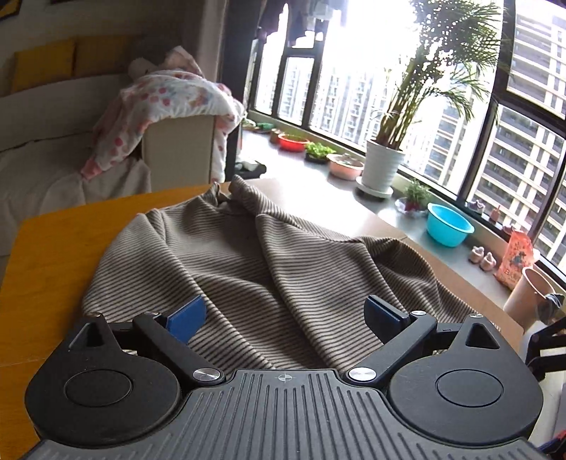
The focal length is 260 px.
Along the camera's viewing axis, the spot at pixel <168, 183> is 79.0 centimetres out.
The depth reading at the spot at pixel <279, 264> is 26.2 centimetres.
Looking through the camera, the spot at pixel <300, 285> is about 25.2 centimetres away.
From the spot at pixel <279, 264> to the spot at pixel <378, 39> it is 262.5 centimetres.
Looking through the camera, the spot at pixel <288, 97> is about 319.2 centimetres away.
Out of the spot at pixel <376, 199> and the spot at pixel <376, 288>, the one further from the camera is the spot at pixel <376, 199>.
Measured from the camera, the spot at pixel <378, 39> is 187.0 centimetres away.
